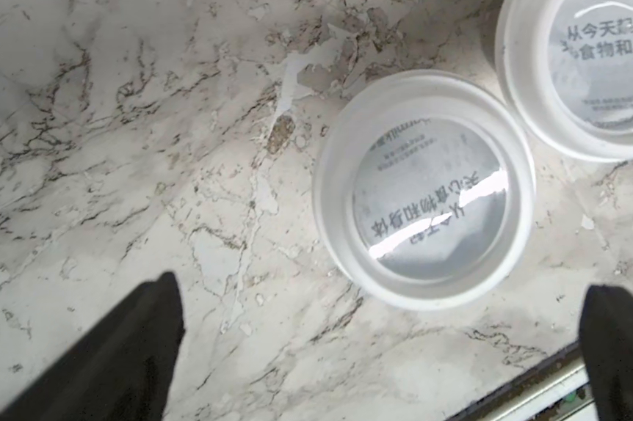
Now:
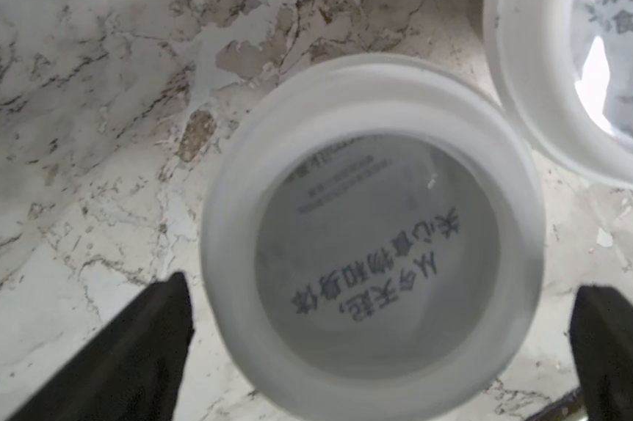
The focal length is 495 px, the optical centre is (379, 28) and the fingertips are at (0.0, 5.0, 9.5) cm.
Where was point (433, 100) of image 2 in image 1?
[464, 97]
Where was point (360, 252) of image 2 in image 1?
[415, 198]
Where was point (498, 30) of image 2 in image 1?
[505, 55]
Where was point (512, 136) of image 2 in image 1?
[514, 121]
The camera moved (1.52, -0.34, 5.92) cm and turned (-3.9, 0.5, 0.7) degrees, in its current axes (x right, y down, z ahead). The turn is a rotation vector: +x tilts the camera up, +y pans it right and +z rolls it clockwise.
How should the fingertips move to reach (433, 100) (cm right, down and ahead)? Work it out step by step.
In image 1: (464, 97)
Lens distortion: small
Without the rotation = (464, 97) rotated by (3.9, -0.5, -0.7) degrees = (460, 62)
Disparity in y = 62 - 100 = -38 px
Pixels from centre = 62 - 28 = 34 px
Depth = (focal length * move down - pixels from centre * move ahead) / disparity = (495 * (-0.34) - 34 * 5.92) / (-38) = (-168.3 - 201.28) / (-38) = -369.58 / (-38) = 9.7 cm
Right of the camera = (x - centre x) * depth / focal length = (433 - 379) * 9.7 / 495 = 1.1 cm
Down from the camera = (y - centre y) * depth / focal length = (100 - 28) * 9.7 / 495 = 1.4 cm
From the fingertips = (right, down, depth) - fingertips = (1.1, 1.4, 9.7) - (0.0, 5.0, 9.5) = (1.1, -3.6, 0.2) cm
Would the fingertips close on that exact spot? no
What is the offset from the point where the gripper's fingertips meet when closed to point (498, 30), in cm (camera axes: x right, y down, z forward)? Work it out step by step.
In image 1: (505, 55)
Lens distortion: small, but non-square pixels can throw off triangulation
Estimated depth: about 9.9 cm
Right of the camera = (x - centre x) * depth / focal length = (498 - 379) * 9.9 / 495 = 2.4 cm
Down from the camera = (y - centre y) * depth / focal length = (30 - 28) * 9.9 / 495 = 0.0 cm
From the fingertips = (right, down, depth) - fingertips = (2.4, 0.0, 9.9) - (0.0, 5.0, 9.5) = (2.4, -5.0, 0.4) cm
Would the fingertips close on that exact spot? no
